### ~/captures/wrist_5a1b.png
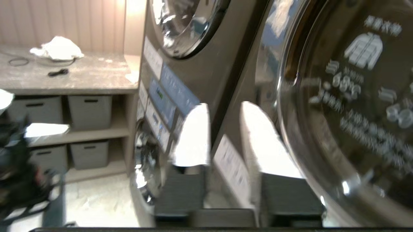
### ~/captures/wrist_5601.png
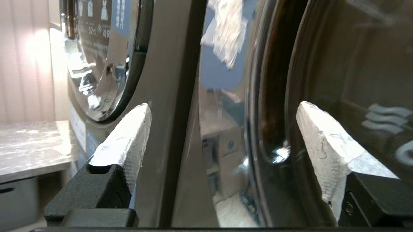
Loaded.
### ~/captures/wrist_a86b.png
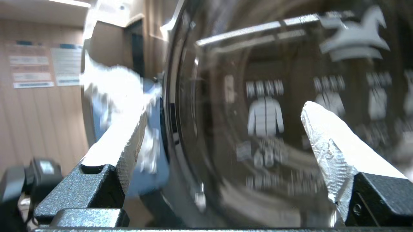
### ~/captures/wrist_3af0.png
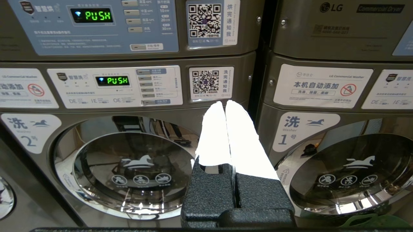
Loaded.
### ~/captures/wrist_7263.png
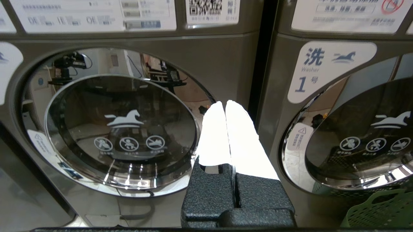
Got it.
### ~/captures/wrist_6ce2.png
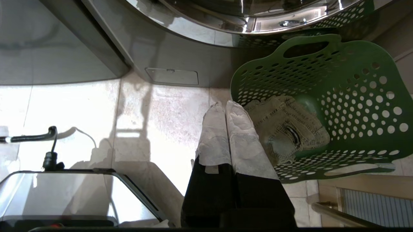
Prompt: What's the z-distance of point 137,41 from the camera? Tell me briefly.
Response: Estimated at 51.0 cm.

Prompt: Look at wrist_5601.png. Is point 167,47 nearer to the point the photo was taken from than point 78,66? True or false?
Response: True.

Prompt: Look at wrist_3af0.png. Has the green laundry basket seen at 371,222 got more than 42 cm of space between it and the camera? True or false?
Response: True.

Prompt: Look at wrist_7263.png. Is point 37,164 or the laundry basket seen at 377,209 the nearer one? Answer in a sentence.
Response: I'd say point 37,164.

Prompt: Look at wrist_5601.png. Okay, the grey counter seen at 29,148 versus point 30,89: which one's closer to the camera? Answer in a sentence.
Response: The nearer one is the grey counter seen at 29,148.

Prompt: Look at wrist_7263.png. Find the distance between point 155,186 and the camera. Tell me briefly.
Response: Depth: 72.0 cm.

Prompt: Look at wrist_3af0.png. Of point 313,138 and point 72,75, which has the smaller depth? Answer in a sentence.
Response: I'd say point 72,75.

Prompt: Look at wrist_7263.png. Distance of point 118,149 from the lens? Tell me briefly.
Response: 62.5 cm, roughly.

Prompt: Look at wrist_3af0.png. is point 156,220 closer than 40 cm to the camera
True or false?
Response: False.

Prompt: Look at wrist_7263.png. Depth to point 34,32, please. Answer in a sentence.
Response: Its depth is about 39.6 cm.

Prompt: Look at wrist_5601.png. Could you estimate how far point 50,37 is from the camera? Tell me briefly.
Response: About 118.7 cm.

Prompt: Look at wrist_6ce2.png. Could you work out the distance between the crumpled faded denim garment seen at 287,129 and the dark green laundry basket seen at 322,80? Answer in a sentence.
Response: It comes to 18.8 cm.

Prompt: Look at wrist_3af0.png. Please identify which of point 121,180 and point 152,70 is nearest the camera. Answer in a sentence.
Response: The closer one is point 152,70.

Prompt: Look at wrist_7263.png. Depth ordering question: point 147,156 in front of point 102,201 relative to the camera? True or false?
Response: True.

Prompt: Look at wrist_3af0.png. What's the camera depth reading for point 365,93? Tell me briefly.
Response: Close to 48.7 cm.

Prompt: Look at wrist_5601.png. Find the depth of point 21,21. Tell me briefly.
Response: Maybe 110.1 cm.

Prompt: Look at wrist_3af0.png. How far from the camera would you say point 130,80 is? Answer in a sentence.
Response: It's 47.1 cm away.

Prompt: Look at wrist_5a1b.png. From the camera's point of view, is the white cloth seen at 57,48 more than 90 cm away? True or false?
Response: True.

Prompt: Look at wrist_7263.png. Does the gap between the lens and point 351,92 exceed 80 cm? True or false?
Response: False.

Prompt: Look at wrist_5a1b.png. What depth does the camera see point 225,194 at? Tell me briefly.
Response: Roughly 54.2 cm from the viewpoint.

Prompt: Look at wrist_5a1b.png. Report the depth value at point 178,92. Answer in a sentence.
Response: Point 178,92 sits about 71.9 cm away.

